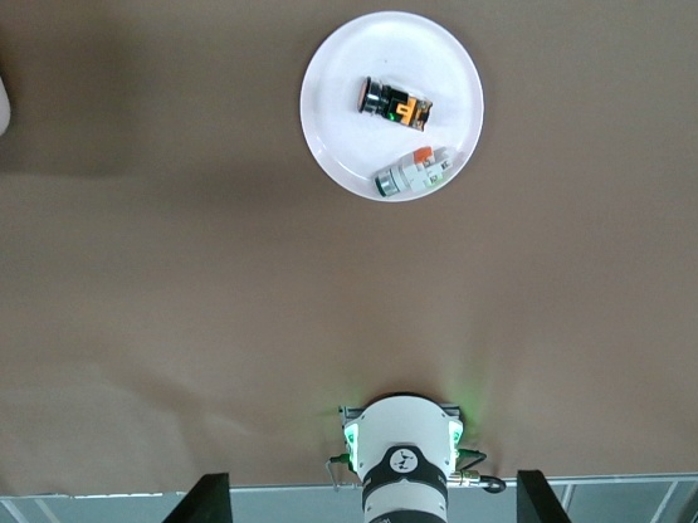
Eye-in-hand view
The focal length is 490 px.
1. how much distance between gripper fingers and the plate at pixel (398, 49)
Measure in cm. Return JSON.
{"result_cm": 42.4}
